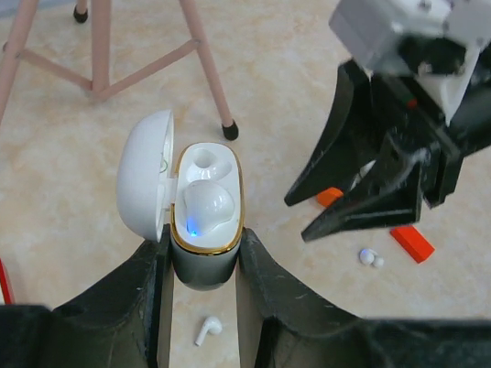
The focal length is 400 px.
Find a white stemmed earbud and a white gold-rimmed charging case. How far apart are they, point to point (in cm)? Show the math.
White stemmed earbud: pixel (212, 326), depth ≈ 38.9 cm
White gold-rimmed charging case: pixel (160, 187), depth ≈ 11.7 cm
Difference across the image ≈ 13.9 cm
Depth difference = 38.9 − 11.7 = 27.2 cm
Total distance = √(difference across the image² + depth difference²) = √(13.9² + 27.2²) = 30.5 cm
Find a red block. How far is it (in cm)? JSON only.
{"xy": [419, 248], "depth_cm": 48.2}
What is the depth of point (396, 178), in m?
0.225
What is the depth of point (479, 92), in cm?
22.0
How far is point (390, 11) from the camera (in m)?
0.167
